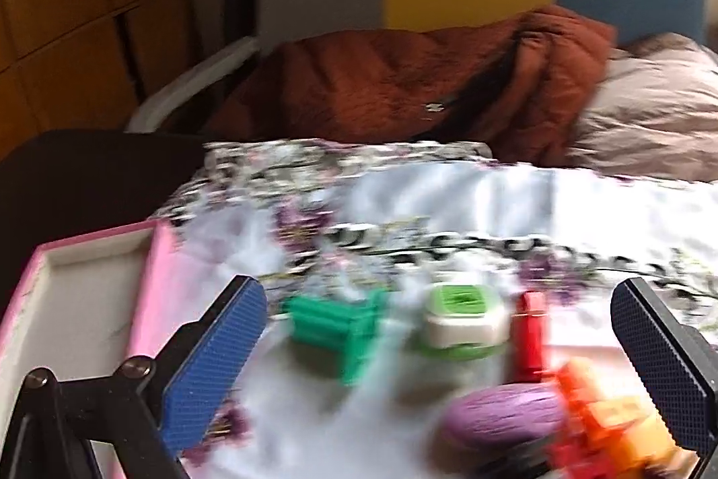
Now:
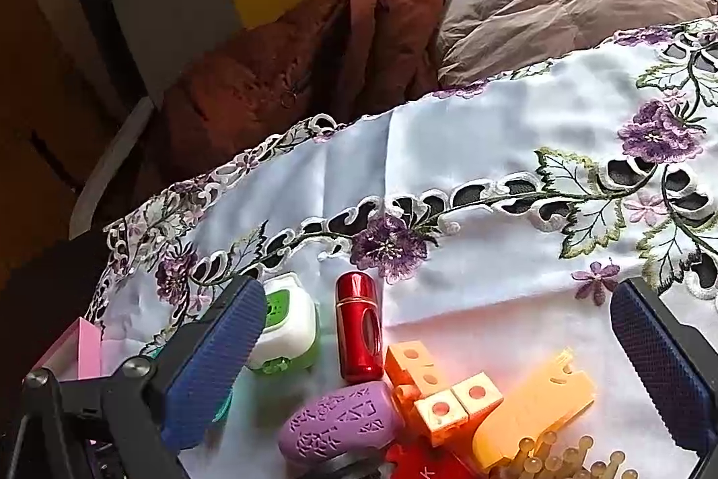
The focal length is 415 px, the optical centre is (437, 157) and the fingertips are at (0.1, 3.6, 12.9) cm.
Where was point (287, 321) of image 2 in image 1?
[486, 314]
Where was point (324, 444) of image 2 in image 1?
[502, 427]
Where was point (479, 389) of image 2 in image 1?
[633, 405]
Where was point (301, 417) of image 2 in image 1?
[479, 401]
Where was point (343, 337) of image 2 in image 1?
[517, 342]
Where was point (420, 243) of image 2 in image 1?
[580, 287]
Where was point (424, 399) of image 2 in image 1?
[596, 403]
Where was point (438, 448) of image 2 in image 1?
[597, 444]
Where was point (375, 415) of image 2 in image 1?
[552, 410]
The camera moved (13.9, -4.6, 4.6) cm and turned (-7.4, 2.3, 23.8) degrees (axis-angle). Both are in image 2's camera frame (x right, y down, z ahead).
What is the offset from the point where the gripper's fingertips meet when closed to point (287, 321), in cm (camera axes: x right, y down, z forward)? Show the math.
Match in image 1: (486, 314)
Lens distortion: too large to triangulate
Depth ≈ 21.1 cm
Right of the camera ≈ -8.5 cm
Down from the camera ≈ 9.3 cm
Offset = (right, down, depth) - fingertips = (-8.5, 9.3, 21.1) - (0.1, 3.6, 12.9) = (-8.6, 5.7, 8.2) cm
Would closing now pinch that exact spot? no
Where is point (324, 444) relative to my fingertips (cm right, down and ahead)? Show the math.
Match in image 1: (502, 427)
Lens distortion: too large to triangulate
Depth ≈ 17.0 cm
Right of the camera ≈ -5.9 cm
Down from the camera ≈ 14.7 cm
Offset = (right, down, depth) - fingertips = (-5.9, 14.7, 17.0) - (0.1, 3.6, 12.9) = (-6.0, 11.1, 4.1) cm
Would closing now pinch that exact spot? no
